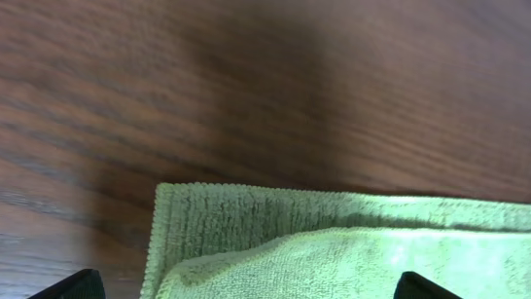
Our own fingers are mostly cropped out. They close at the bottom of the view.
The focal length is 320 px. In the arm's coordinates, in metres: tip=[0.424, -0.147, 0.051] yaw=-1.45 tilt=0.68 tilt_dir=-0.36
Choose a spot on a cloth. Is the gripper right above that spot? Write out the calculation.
Cloth: at (248, 289)
Where the gripper would land: (203, 263)
Offset right in the picture ~ 0.023 m
Offset up in the picture ~ -0.014 m
Picture right, in the arm's axes = (cos(yaw), sin(yaw)) = (cos(-1.45), sin(-1.45)) = (0.121, -0.993)
Picture up, in the arm's axes = (-sin(yaw), cos(yaw)) = (0.993, 0.121)
Move = offset right * picture right + offset up * picture up = 0.023 * (0.121, -0.993) + (-0.014) * (0.993, 0.121) = (-0.011, -0.025) m
New position = tip + move = (0.424, -0.147) + (-0.011, -0.025) = (0.413, -0.172) m
Length of the move = sqrt((-0.011)**2 + (-0.025)**2) = 0.027 m
Lined up (within 0.02 m)? 0.027 >= 0.02, so no
